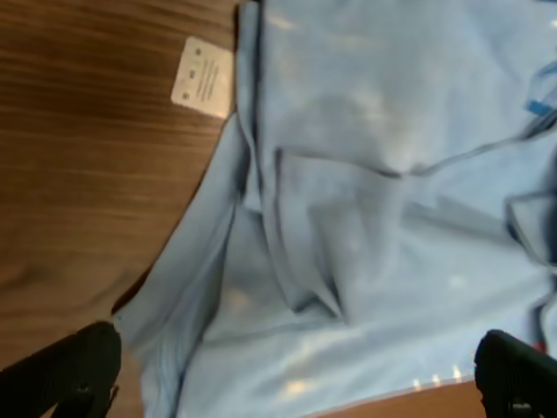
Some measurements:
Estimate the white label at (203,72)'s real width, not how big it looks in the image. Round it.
Looks like 2 centimetres.
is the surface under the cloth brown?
Yes, brown with a wood-like grain.
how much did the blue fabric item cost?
Can't tell from the photo.
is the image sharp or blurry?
It's fairly blurry, with soft edges throughout.
